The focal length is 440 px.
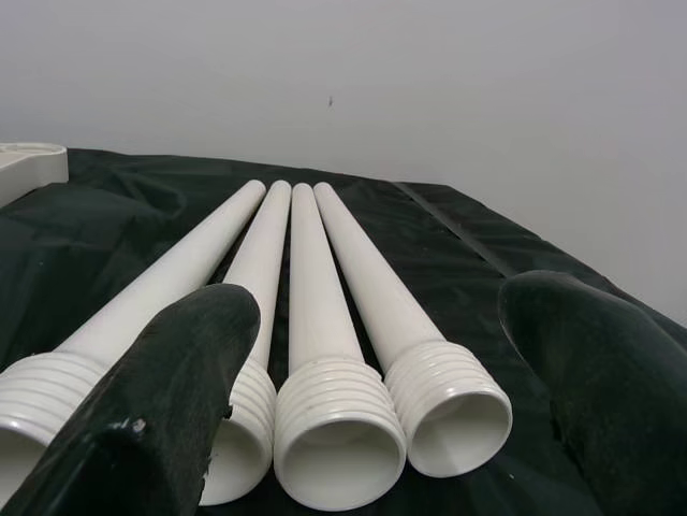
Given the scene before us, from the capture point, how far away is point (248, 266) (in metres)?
0.26

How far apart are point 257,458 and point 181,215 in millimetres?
299

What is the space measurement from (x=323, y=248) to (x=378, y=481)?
180 millimetres

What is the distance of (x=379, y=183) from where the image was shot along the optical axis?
0.66 m

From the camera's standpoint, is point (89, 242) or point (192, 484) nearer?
point (192, 484)

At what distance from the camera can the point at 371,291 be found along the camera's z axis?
9.96 inches

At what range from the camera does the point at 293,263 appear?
293 mm

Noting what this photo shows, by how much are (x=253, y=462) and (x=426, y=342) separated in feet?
0.28

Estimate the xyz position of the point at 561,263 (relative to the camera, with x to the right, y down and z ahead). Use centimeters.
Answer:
(22.0, 1.3, 42.7)

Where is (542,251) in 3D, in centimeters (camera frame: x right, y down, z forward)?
(21.5, 0.0, 45.8)

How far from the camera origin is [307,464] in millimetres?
154

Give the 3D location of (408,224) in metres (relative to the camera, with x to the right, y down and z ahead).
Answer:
(0.076, -0.030, 0.487)

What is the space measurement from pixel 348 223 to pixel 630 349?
1.020 feet

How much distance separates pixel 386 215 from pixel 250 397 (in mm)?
381

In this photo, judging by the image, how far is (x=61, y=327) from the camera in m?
0.22

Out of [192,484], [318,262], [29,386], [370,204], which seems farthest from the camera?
[370,204]

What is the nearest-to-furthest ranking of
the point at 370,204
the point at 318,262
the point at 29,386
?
the point at 29,386 → the point at 318,262 → the point at 370,204

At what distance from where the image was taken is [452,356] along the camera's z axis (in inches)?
6.77

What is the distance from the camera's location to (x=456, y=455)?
0.17 metres

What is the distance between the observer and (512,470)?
17.4 centimetres

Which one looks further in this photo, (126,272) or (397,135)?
(397,135)

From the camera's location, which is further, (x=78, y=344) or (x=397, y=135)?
(x=397, y=135)

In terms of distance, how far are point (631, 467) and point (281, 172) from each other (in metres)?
0.60
